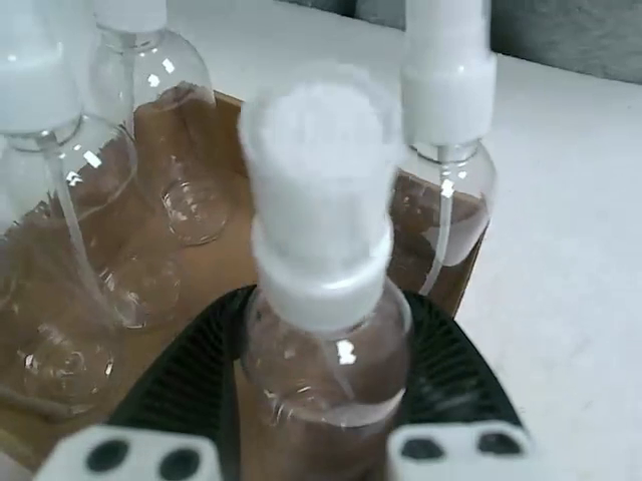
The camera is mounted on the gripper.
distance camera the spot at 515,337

Roughly 21 centimeters.

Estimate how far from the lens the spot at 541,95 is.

31 centimeters, roughly.

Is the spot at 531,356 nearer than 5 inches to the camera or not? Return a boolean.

False

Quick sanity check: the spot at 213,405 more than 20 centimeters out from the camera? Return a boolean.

False

